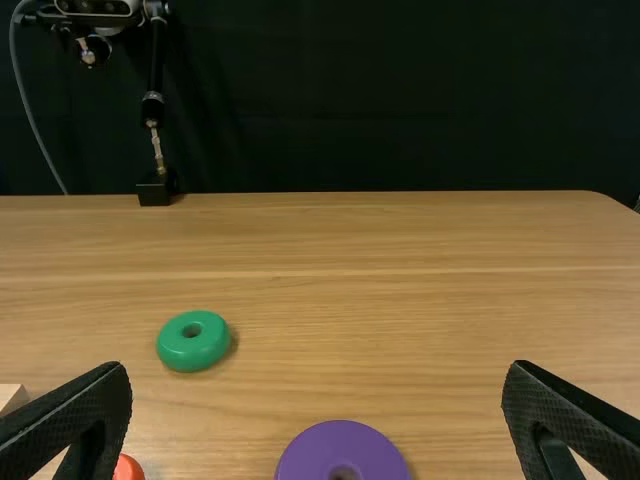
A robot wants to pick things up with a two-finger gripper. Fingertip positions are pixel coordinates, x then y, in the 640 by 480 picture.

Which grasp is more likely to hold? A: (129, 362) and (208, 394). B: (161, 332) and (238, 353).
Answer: B

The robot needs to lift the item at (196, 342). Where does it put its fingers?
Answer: [[144, 360], [243, 333]]

